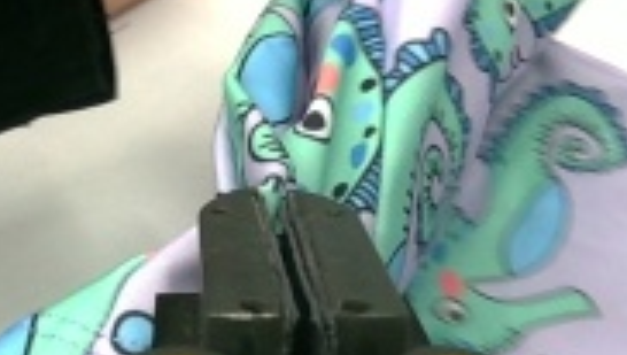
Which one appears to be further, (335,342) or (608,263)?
(608,263)

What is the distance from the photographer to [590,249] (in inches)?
9.26

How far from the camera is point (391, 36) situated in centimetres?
16.4

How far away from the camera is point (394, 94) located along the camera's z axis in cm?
15.3

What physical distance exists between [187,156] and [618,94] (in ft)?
0.504

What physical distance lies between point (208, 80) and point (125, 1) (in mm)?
81

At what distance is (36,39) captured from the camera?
15.9 cm

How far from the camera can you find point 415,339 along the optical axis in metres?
0.080

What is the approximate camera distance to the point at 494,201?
248 mm

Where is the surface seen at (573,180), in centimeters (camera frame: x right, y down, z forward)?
(8.2, 0.1, 25.3)

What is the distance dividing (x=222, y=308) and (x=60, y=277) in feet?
0.610

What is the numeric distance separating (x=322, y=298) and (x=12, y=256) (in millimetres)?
205

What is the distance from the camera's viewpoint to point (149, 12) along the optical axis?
1.215 ft

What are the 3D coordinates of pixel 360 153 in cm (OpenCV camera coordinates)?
(0.8, -0.5, 14.7)

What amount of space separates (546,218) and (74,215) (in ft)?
0.529

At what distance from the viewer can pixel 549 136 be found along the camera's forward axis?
265 mm

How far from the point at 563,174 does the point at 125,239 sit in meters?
0.147

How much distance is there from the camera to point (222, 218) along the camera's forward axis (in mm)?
102

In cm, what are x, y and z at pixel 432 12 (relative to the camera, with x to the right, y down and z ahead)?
(2.5, -3.5, 16.7)
